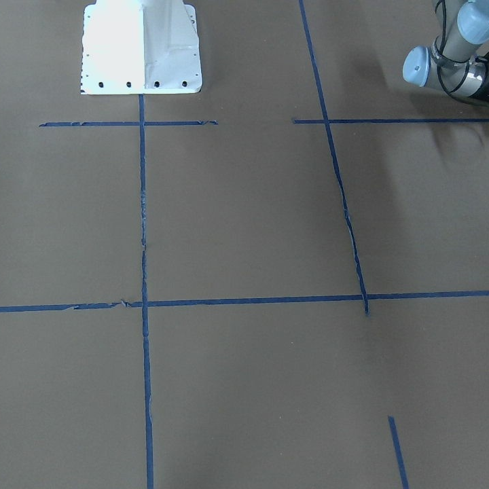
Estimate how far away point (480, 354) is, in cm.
82.1
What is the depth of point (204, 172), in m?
0.956
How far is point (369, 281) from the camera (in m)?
0.876
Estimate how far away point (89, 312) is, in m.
0.824
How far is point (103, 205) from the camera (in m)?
0.913
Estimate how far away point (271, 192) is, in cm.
94.3
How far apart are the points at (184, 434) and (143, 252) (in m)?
0.325
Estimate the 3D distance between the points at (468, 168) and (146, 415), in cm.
83.1
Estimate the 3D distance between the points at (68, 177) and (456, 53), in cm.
80.3
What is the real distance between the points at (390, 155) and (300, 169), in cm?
20.2
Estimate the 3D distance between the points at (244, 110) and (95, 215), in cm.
40.7
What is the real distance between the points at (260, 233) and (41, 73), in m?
0.603
